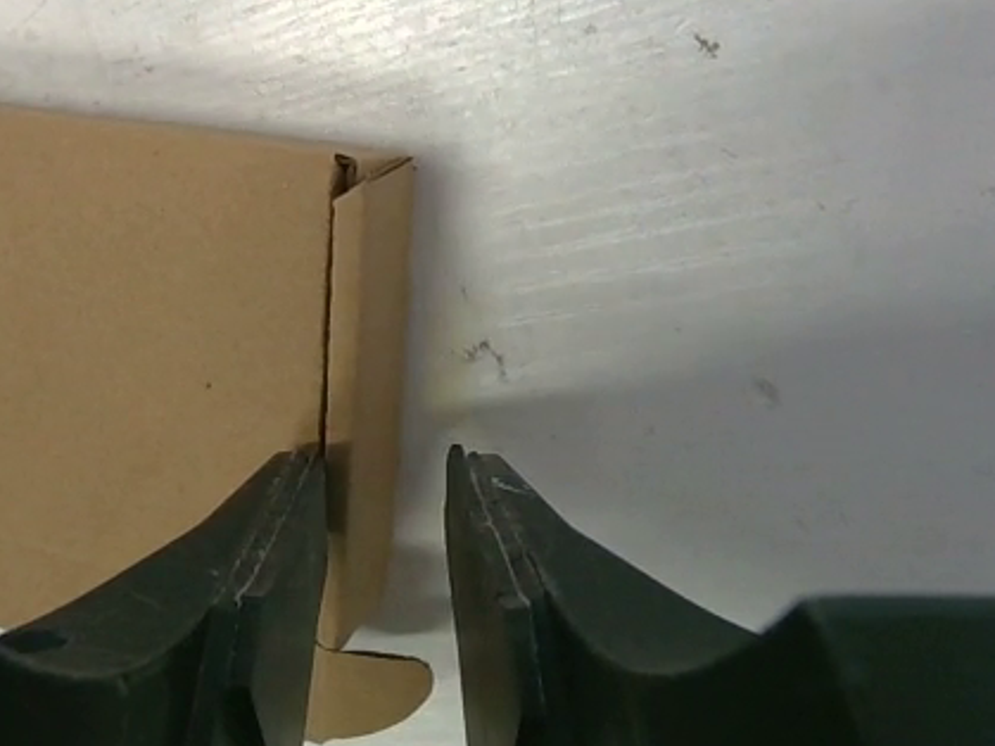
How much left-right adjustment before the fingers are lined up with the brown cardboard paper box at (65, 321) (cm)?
5.2 left
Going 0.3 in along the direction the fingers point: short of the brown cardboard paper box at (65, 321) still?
Yes
